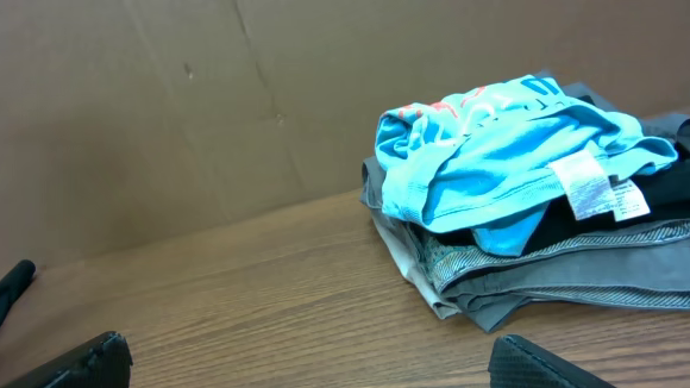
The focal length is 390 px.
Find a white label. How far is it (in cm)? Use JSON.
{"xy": [631, 207], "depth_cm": 27.2}
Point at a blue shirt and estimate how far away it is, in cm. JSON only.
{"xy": [468, 148], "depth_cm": 29.7}
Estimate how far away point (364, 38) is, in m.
0.536
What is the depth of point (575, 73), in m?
0.544
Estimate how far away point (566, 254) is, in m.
0.295
